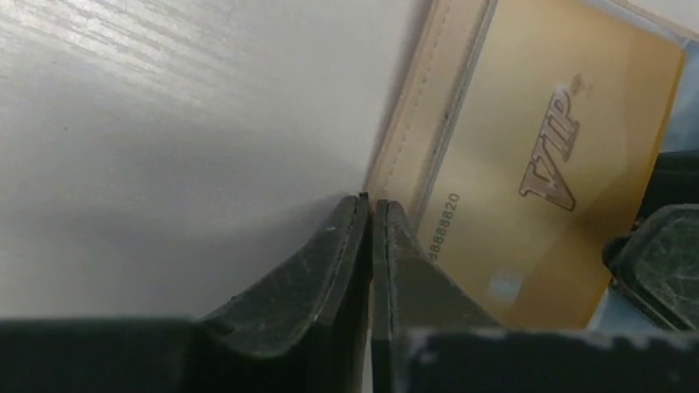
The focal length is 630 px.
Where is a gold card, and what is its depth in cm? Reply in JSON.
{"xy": [548, 158], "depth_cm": 16.5}
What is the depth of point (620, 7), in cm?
17.3
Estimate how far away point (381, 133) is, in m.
0.156
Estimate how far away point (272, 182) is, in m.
0.143
